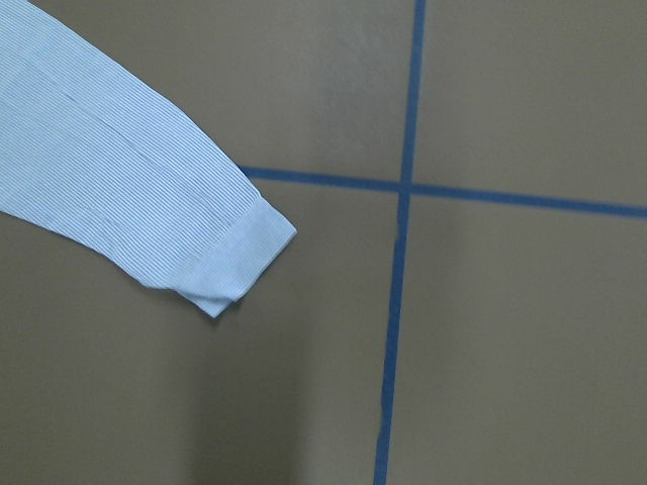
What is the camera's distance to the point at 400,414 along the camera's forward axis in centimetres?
37.3

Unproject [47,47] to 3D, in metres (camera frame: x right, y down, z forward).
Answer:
(-0.257, -0.179, 0.431)

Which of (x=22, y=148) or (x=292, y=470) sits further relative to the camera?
(x=22, y=148)

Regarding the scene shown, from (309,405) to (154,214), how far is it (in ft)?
0.68

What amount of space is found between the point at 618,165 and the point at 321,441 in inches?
13.46

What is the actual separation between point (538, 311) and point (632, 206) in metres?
0.12

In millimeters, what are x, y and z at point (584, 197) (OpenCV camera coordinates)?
(222, -37, 399)

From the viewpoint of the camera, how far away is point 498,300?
38.6 cm

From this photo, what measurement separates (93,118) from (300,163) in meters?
0.19

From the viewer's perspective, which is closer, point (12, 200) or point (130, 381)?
point (130, 381)

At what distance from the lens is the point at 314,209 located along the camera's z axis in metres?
0.40

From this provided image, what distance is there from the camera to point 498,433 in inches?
14.53

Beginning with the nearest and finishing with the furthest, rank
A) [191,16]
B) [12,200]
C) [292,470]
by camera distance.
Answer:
1. [292,470]
2. [12,200]
3. [191,16]

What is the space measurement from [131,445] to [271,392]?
0.387ft

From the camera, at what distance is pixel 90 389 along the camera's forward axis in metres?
0.38

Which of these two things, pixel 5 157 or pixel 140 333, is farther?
pixel 5 157

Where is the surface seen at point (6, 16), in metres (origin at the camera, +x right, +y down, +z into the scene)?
(-0.299, -0.211, 0.436)

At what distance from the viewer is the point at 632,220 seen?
395mm

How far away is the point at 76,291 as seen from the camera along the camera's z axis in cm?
39.4

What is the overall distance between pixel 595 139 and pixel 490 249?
0.448 feet

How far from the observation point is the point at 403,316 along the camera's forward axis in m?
0.39

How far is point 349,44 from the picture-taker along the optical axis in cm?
42.5

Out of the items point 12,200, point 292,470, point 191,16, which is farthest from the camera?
point 191,16
